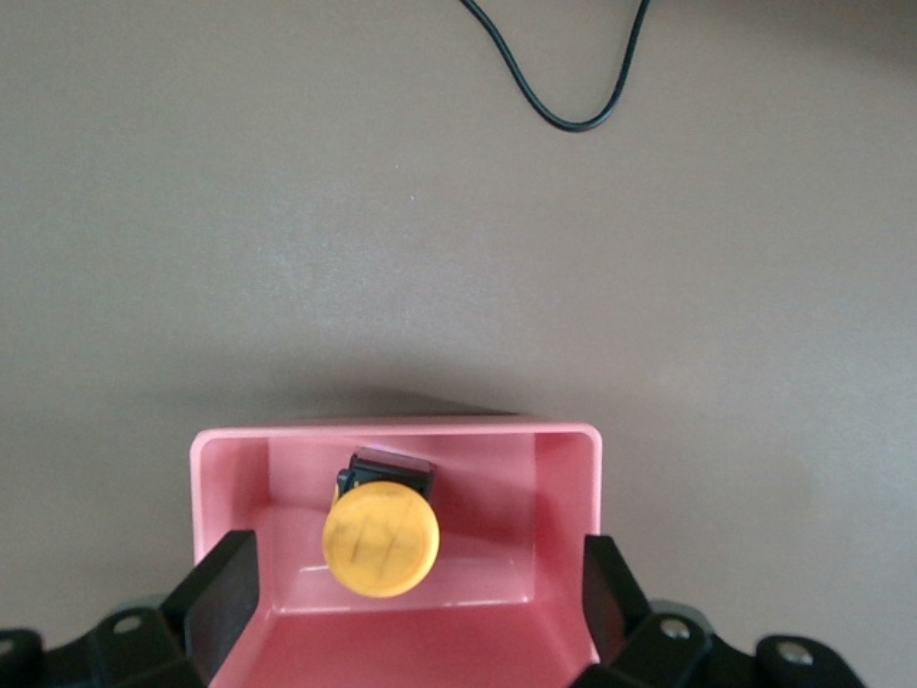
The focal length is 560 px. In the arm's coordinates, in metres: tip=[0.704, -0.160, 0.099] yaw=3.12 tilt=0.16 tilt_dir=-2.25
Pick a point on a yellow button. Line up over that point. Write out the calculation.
Yellow button: pixel (380, 538)
Spot straight below the gripper: (422, 524)
Gap right in the image ≈ -0.014 m
Gap up in the image ≈ -0.003 m
Image right, in the arm's axes = (cos(yaw), sin(yaw)) = (cos(3.12), sin(3.12)) = (-1.000, 0.022)
Image up, in the arm's axes = (-sin(yaw), cos(yaw)) = (-0.022, -1.000)
Move = gap right · image right + gap up · image up = -0.014 · (-1.000, 0.022) + (-0.003) · (-0.022, -1.000) = (0.014, 0.003) m
New position = tip + move = (0.704, -0.160) + (0.014, 0.003) = (0.718, -0.157) m
Length of the move = √(0.014² + 0.003²) = 0.014 m
Lined up to begin with (within 0.02 m)? 0.014 < 0.02, so yes
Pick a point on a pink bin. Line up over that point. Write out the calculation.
Pink bin: pixel (495, 615)
Spot straight below the gripper: (422, 524)
Gap right in the image ≈ 0.037 m
Gap up in the image ≈ -0.069 m
Image right, in the arm's axes = (cos(yaw), sin(yaw)) = (cos(3.12), sin(3.12)) = (-1.000, 0.022)
Image up, in the arm's axes = (-sin(yaw), cos(yaw)) = (-0.022, -1.000)
Move = gap right · image right + gap up · image up = 0.037 · (-1.000, 0.022) + (-0.069) · (-0.022, -1.000) = (-0.035, 0.070) m
New position = tip + move = (0.704, -0.160) + (-0.035, 0.070) = (0.669, -0.090) m
Length of the move = √((-0.035)² + 0.070²) = 0.078 m
Lined up to begin with (within 0.02 m)? 0.078 ≥ 0.02, so no
